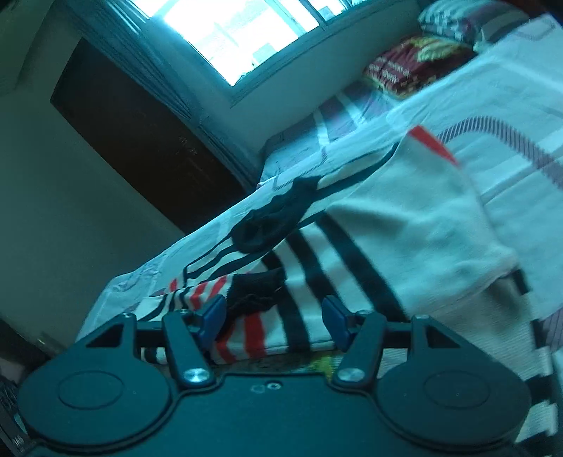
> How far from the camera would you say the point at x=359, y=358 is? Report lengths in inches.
around 2.6 in
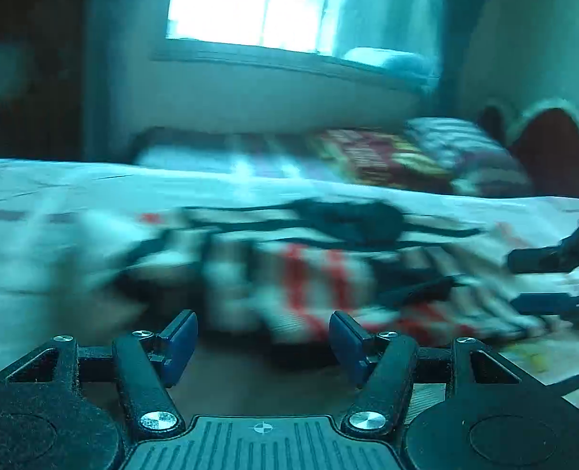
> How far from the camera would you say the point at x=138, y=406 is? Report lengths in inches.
around 2.6 in
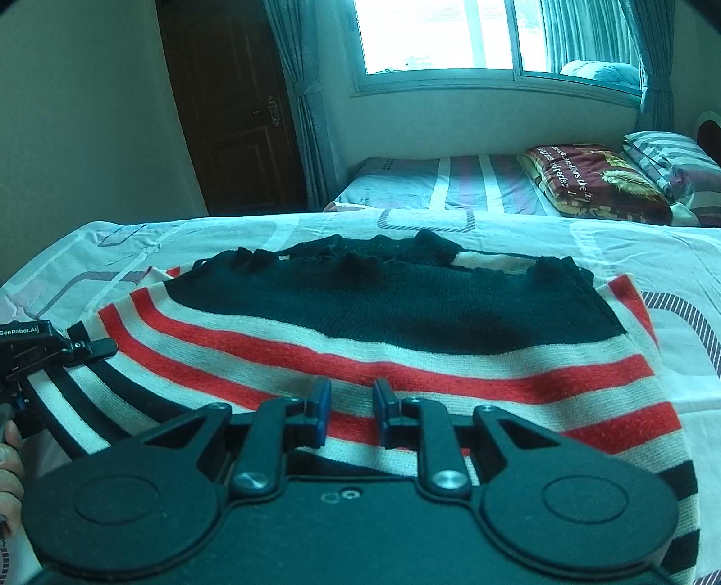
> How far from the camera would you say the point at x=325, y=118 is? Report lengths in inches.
around 60.9 in
